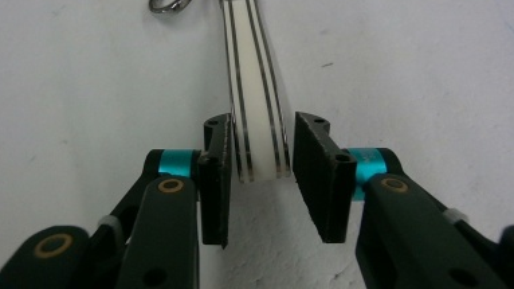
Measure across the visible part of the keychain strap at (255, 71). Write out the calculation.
True size ≈ 1.5 cm
Edge pixels: (228, 75), (272, 70)
Size in the image = sqrt((272 - 228)^2 + (75 - 70)^2) = 44 px
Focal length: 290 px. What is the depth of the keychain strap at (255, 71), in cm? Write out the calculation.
Depth = focal length * true size / size in the image = 290 * 1.5 / 44 = 9.9 cm
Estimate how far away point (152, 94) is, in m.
0.122
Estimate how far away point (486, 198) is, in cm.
10.6
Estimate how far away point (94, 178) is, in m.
0.116
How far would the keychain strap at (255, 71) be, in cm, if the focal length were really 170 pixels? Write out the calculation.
Depth = focal length * true size / size in the image = 170 * 1.5 / 44 = 5.8 cm
